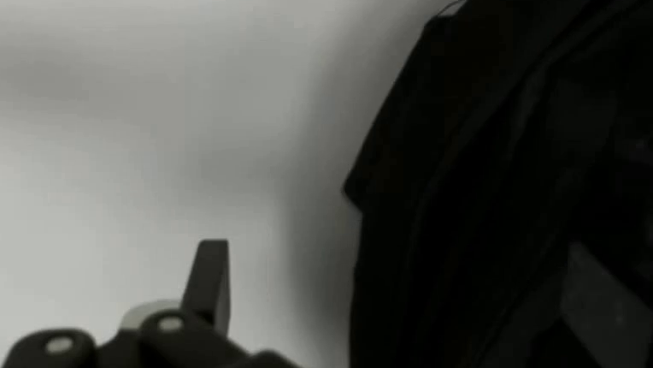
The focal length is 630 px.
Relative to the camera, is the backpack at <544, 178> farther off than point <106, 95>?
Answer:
No.
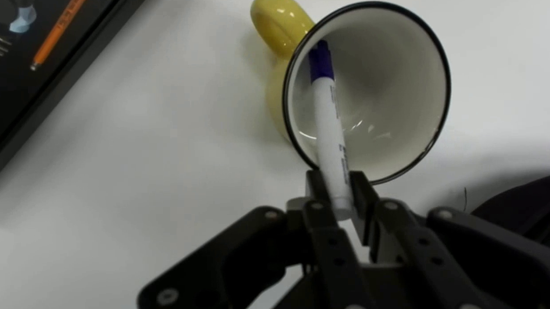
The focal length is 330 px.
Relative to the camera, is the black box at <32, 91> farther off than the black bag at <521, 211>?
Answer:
No.
